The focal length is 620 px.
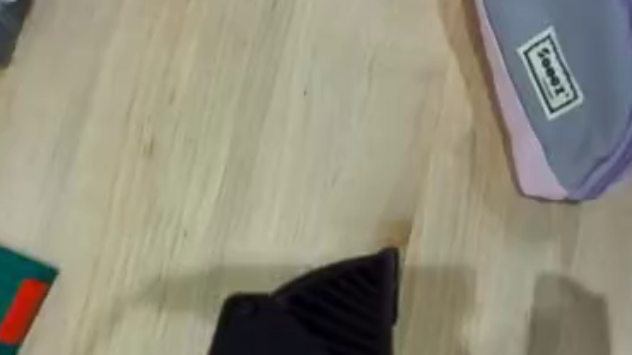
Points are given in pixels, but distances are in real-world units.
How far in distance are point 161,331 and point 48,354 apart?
0.184ft

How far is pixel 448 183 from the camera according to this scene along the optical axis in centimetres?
34.1

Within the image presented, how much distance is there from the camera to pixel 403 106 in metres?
0.35

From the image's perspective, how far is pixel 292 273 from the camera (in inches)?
13.13

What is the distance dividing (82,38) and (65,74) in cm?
2.2

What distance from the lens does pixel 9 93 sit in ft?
1.19

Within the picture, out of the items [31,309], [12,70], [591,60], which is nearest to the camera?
[591,60]

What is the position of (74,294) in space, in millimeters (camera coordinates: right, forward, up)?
(-123, 336, -61)

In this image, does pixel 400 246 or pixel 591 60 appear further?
pixel 400 246

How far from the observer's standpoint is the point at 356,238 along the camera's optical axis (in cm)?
33.6

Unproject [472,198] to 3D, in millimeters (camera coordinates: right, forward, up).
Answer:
(87, 338, -12)

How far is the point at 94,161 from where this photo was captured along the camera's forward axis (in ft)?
1.15

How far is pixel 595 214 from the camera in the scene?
0.33 meters

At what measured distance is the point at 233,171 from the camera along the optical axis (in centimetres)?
34.7

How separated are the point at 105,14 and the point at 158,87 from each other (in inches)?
2.01

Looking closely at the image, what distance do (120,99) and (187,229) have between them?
0.08 meters
